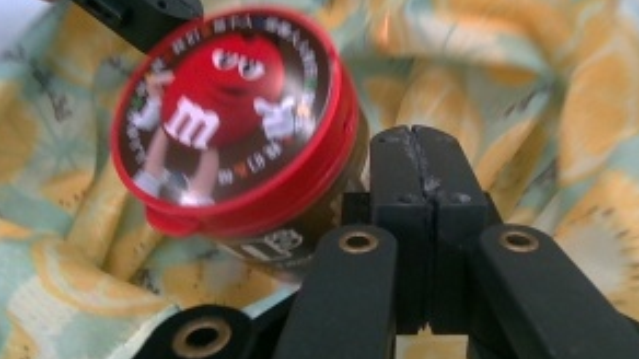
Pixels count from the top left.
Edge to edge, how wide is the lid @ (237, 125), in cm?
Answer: Looks like 5.9 cm.
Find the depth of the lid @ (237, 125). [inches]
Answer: It's roughly 4.4 in from the lens.
